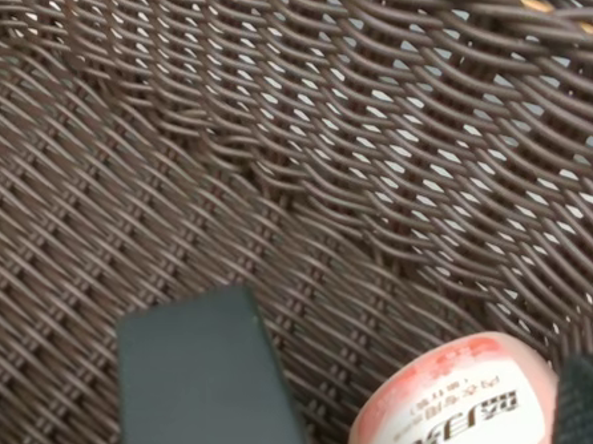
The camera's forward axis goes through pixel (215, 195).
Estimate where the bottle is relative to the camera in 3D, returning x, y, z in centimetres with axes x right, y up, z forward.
(4.8, -4.8, 16.4)
